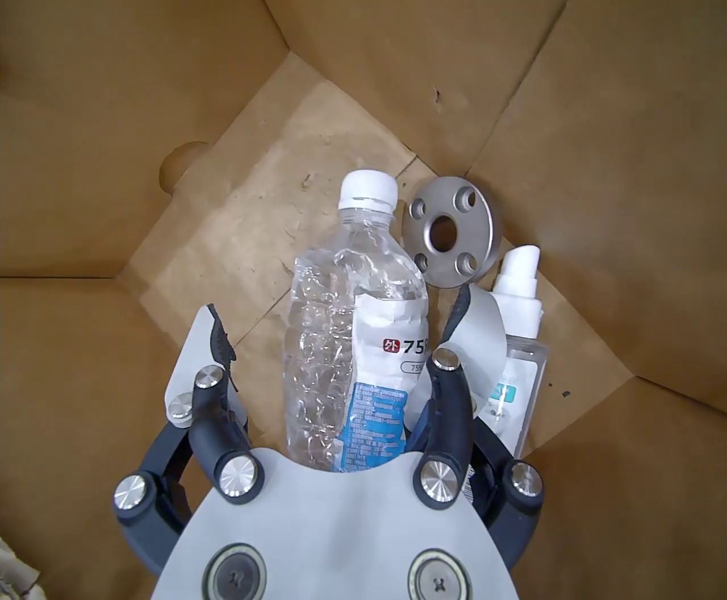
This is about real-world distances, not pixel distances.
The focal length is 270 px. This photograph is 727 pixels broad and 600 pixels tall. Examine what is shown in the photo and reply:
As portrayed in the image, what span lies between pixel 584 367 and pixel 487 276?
7.7 centimetres

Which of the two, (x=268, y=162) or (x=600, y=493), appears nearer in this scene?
(x=600, y=493)

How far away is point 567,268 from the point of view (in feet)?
0.429

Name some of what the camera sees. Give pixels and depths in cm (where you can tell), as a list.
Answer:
- spray bottle [518,341]: 13.1 cm
- crumpled clear plastic bottle [333,268]
- round metal flange [451,229]: 14.9 cm

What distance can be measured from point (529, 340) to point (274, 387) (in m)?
0.159

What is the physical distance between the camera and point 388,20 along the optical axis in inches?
3.77

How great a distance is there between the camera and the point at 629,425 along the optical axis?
0.122 m

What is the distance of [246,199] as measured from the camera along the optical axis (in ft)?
0.601

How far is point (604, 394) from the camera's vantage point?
0.147m

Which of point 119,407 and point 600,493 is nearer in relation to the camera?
point 600,493

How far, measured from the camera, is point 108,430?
14.5 cm

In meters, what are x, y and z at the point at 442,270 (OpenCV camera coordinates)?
(0.051, -0.012, 0.150)

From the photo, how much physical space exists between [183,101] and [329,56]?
0.101 metres

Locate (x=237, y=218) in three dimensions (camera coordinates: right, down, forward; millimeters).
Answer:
(-76, -51, 186)

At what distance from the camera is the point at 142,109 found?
0.533ft

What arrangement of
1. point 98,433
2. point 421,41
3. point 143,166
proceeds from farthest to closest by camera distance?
point 143,166
point 98,433
point 421,41

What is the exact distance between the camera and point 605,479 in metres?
0.112

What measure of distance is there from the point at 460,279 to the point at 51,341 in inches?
9.27
